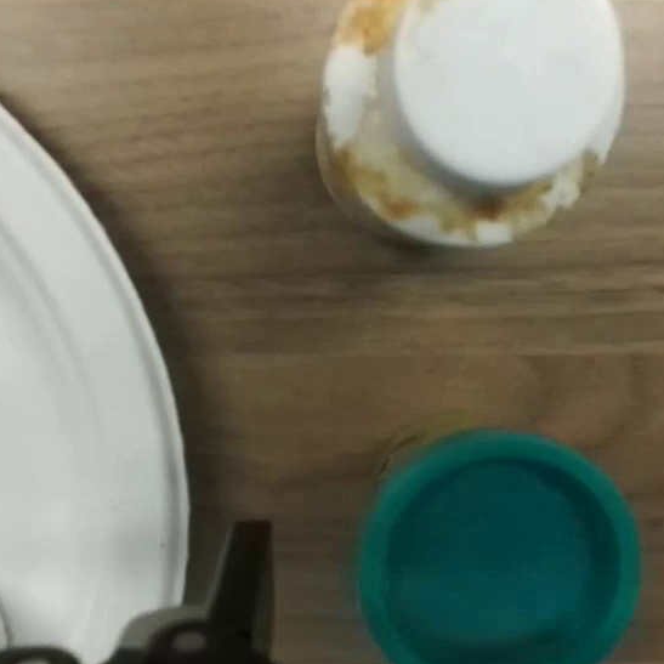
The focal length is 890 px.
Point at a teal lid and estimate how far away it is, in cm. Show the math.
Location: (501, 535)
Opposite edges: (362, 551), (639, 588)
Size in pixels = sqrt((639 - 362)**2 + (588 - 551)**2) = 279 px
Physical size ~ 5.1 cm
Distance = focal length * physical size / size in pixels = 890 * 5.1 / 279 = 16.3 cm
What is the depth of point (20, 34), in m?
0.186
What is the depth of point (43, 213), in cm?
17.4
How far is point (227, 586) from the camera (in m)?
0.130
